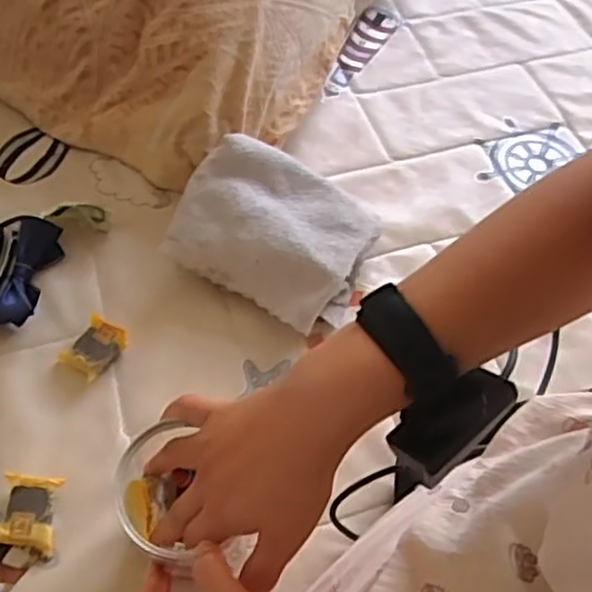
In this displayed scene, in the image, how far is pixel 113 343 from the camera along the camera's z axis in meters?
0.564

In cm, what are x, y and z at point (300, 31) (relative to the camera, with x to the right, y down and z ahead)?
(0.3, -26.4, 68.9)

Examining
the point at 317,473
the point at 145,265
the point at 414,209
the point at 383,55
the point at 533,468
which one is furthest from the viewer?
the point at 383,55

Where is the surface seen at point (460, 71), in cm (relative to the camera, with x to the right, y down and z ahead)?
(18.5, -25.8, 80.8)

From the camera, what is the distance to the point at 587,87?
801 millimetres

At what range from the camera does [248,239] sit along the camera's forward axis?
0.583 metres

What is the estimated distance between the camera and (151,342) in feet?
1.915

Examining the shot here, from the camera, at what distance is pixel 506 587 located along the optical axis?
36.4 cm

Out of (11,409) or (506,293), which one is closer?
(506,293)

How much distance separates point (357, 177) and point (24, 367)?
0.360 m

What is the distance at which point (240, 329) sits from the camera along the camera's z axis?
593 mm

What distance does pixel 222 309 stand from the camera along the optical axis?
603mm

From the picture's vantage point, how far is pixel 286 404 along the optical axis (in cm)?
34.7

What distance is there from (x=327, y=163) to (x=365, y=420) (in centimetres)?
40.8

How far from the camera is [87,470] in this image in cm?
52.1

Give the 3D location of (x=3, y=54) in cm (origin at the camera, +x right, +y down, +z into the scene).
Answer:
(-29.1, -24.0, 65.9)

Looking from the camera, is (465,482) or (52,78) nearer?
(465,482)

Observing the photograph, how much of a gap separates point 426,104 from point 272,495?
21.34 inches

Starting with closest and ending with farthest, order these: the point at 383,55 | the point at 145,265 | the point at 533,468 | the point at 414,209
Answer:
the point at 533,468
the point at 145,265
the point at 414,209
the point at 383,55

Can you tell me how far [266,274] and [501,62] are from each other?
43.4cm

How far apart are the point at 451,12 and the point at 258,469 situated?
0.702 meters

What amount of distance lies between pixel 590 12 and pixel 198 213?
616mm

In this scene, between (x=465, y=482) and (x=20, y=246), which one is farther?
(x=20, y=246)
